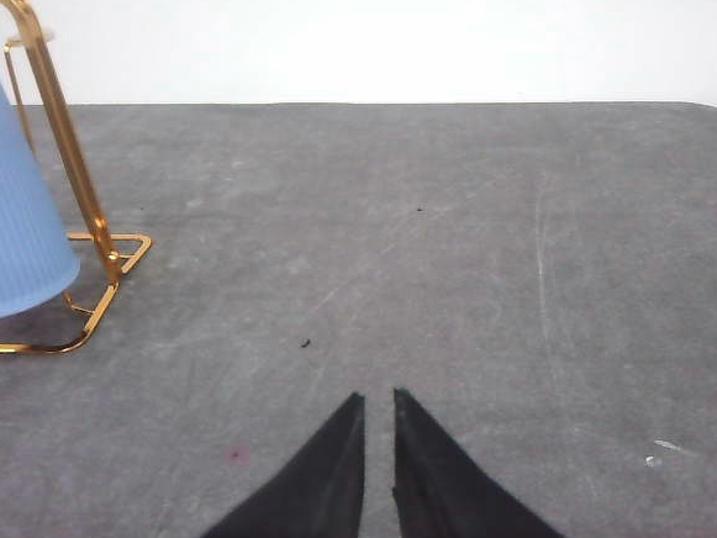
Would pixel column 678, row 178 be farther from the viewpoint than pixel column 716, row 515?
yes
I'd like to know the distance between pixel column 678, row 178 and pixel column 597, row 248. I need it in millimeters. No need to be exact.
160 mm
Does pixel column 425, row 40 sit beyond the 1000 mm mark from the camera?
no
What's the camera's distance to pixel column 597, row 248? I need it in millimeters. No need to be exact.
388 mm
Am I right that pixel column 336, row 488 is closer to the camera than pixel column 405, row 169, or not?
yes
If I'm looking through this camera, how far away is pixel column 576, row 249? I need it in millimeters. No need to be exact.
388 mm
Distance, pixel column 425, row 40 to pixel column 576, row 249? I need it in millimeters. No need to be exact.
360 mm
